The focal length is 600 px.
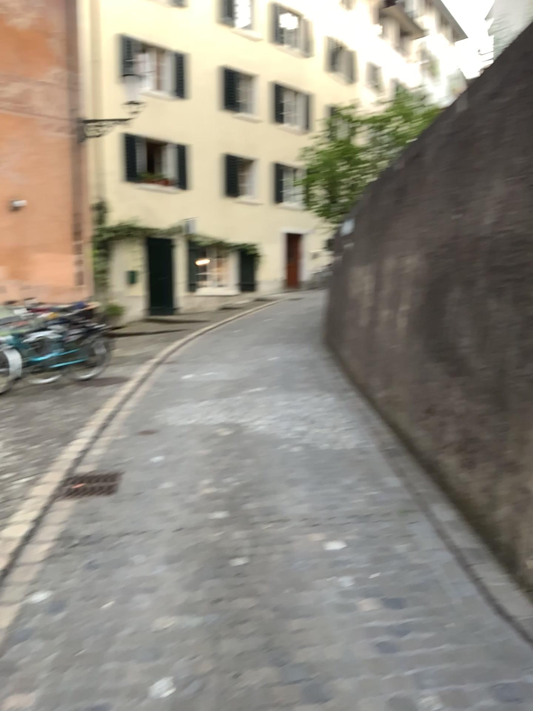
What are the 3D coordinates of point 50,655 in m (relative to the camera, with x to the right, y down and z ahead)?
(-0.86, 1.19, 2.36)

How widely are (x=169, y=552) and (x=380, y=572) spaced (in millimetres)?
1107

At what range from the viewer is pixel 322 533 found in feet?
11.1

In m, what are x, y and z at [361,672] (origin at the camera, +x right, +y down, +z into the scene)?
(0.35, 1.19, 2.23)

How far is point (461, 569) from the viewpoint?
2922mm

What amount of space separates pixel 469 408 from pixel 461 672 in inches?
60.8

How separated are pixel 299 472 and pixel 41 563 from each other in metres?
1.92

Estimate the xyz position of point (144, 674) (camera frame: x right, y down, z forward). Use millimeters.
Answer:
(-460, 1199, 2229)

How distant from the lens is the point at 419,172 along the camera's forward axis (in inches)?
193

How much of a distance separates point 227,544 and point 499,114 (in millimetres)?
2830

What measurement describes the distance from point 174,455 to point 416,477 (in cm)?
192

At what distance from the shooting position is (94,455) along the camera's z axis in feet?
16.0

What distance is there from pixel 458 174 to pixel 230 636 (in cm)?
307

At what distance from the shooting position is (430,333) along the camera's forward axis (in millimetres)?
4230

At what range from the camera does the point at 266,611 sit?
2631 mm

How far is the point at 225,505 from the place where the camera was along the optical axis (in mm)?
3812

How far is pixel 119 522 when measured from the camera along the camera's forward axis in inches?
141

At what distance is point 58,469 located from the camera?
457 centimetres
